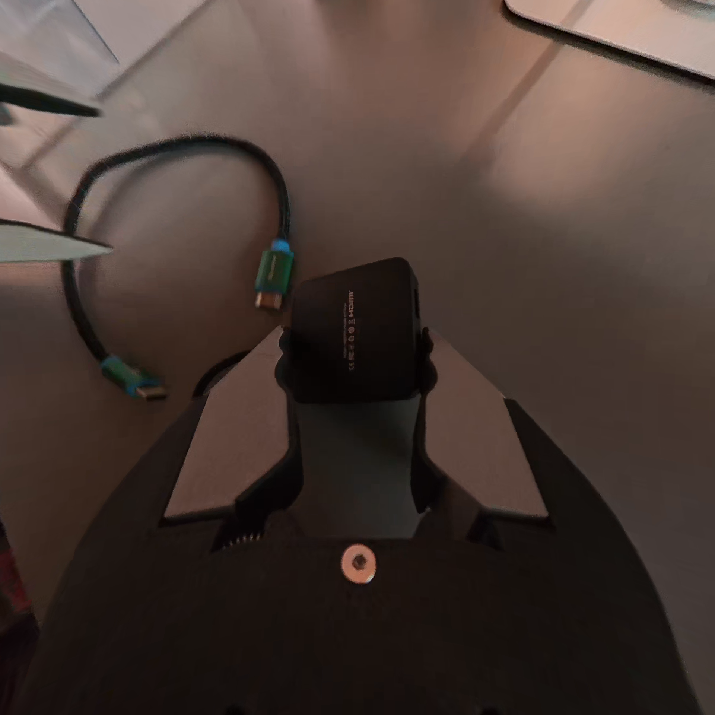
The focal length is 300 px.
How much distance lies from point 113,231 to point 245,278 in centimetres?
12.4

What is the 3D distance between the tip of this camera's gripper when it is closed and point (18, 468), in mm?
221

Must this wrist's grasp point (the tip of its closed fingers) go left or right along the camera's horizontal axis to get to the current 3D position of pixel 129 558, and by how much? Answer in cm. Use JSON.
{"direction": "left", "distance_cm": 4.0}

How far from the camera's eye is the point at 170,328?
0.620 ft

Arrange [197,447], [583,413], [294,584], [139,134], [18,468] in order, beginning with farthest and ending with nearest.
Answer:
[139,134] > [18,468] > [583,413] > [197,447] > [294,584]

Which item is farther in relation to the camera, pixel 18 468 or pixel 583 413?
pixel 18 468

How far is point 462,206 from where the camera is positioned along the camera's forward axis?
17.4cm

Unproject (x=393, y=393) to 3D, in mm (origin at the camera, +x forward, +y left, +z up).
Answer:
(118, -14, -14)

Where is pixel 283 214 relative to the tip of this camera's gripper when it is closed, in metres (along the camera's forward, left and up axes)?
(0.033, 0.045, 0.075)

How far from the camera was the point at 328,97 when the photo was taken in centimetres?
21.9

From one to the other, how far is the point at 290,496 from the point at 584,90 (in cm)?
26.9

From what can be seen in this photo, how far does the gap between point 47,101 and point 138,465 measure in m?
0.165

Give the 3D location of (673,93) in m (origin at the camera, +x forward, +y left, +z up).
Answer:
(0.168, -0.177, 0.148)

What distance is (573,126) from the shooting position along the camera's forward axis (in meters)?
0.174

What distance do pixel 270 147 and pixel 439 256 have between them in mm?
153

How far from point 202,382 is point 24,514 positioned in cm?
12.7

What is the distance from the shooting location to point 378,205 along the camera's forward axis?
185 millimetres

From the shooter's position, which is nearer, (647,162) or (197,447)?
(197,447)

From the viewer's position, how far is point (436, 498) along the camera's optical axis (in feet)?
0.233

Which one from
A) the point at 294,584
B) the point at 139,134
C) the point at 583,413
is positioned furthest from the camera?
the point at 139,134

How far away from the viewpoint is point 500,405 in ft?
0.291

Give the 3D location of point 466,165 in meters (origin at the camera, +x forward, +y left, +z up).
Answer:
(0.181, -0.066, 0.116)

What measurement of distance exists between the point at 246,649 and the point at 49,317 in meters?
0.272

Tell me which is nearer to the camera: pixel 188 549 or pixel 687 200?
pixel 188 549

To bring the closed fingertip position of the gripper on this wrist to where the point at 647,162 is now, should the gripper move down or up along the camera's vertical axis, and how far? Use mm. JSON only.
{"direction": "up", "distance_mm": 90}

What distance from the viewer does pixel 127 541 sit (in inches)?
2.21

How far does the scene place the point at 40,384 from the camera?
0.642ft
